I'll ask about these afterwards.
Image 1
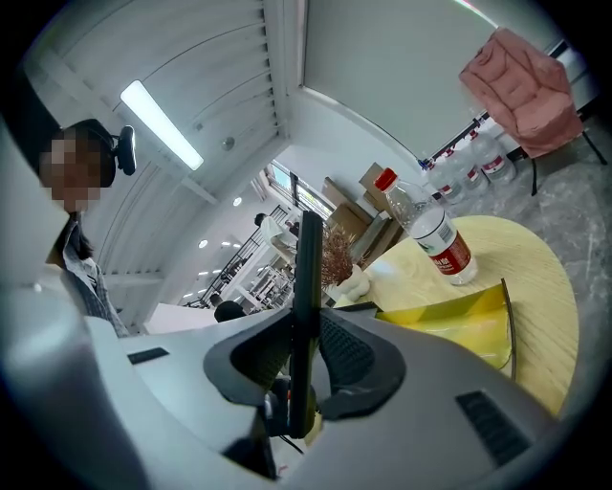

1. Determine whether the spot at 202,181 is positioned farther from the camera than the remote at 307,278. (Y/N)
Y
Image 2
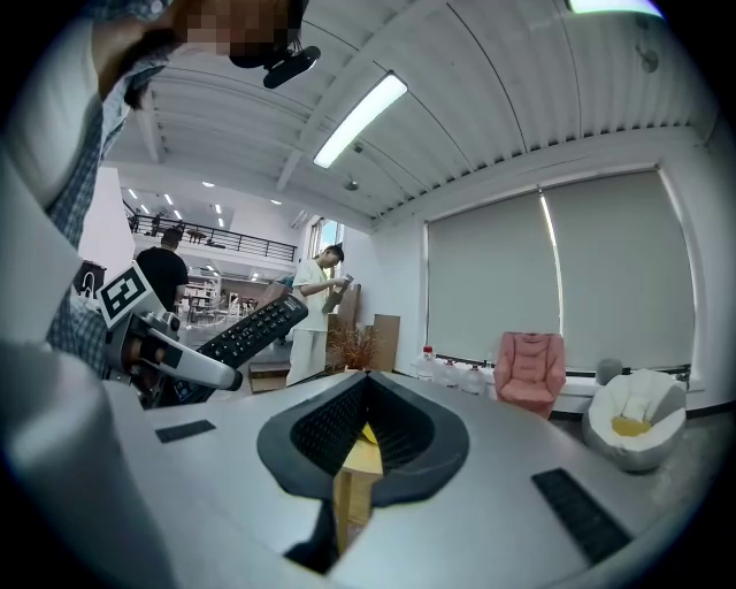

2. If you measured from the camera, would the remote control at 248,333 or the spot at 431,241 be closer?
the remote control at 248,333
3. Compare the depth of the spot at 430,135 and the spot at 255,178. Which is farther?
the spot at 255,178
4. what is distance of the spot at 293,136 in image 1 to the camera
255 centimeters
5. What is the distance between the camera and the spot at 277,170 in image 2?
206 centimeters
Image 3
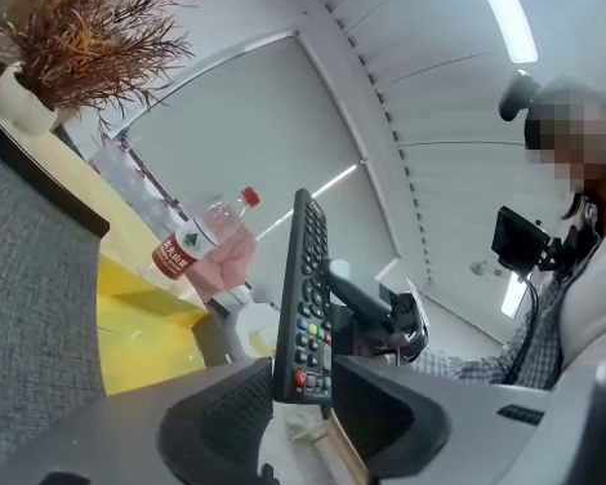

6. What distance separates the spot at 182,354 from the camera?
22 centimeters
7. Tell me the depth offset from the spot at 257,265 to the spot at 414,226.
55 centimeters
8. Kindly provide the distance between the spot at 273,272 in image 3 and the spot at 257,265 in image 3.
24 centimeters
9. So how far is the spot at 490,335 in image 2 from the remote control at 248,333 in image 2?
239 centimeters
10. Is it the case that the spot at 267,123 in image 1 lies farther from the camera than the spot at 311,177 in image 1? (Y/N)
N
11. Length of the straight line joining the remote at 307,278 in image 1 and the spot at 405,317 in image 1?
23 centimeters
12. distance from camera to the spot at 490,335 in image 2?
185 centimeters
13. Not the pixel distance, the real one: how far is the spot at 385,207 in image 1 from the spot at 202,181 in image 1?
315 centimeters
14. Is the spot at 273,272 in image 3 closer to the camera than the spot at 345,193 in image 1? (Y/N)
Y
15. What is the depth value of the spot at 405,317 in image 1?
20 centimeters
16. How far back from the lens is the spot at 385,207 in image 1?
237 centimeters
